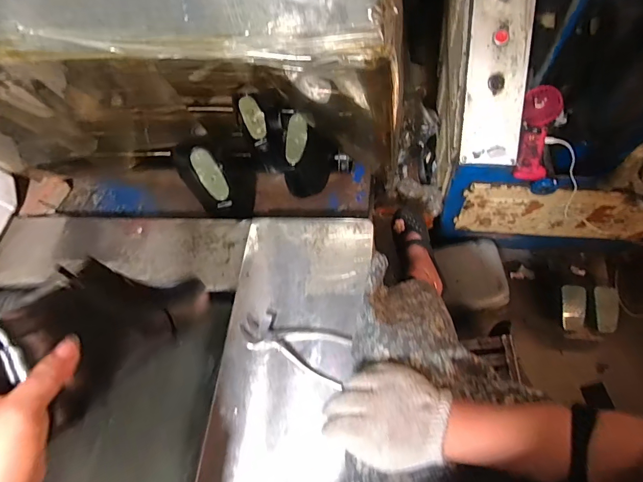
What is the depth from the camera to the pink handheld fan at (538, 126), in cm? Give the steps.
Edges: (547, 85), (532, 182)
Real span across the view: about 22.0 cm
Span in the image = sqrt((547 - 532)^2 + (182 - 85)^2) = 98 px
Focal length: about 380 px
Distance = focal length * real span / span in the image = 380 * 22.0 / 98 = 85.3 cm
